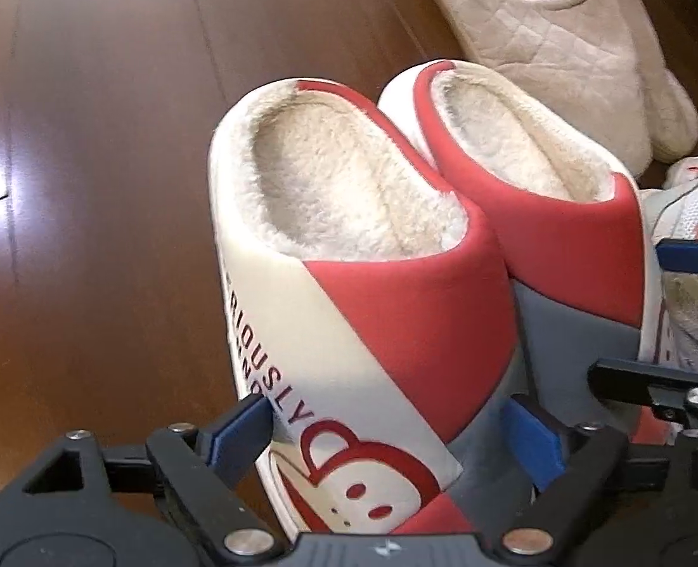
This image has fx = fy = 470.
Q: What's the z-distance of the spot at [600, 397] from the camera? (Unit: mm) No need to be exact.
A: 160 mm
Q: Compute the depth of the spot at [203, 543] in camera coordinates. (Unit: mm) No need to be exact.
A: 65 mm
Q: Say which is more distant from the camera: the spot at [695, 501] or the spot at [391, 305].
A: The spot at [391, 305]
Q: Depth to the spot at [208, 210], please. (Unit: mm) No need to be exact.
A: 244 mm
